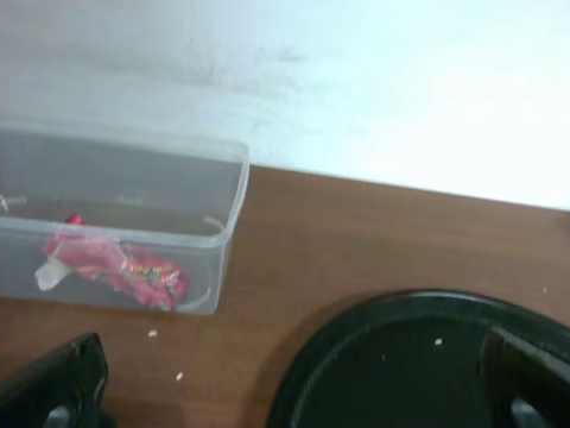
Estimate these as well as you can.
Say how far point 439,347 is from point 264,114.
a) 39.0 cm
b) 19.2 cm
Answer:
a)
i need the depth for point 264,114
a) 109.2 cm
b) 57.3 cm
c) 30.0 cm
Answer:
b)
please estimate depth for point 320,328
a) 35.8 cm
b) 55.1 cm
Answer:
a)
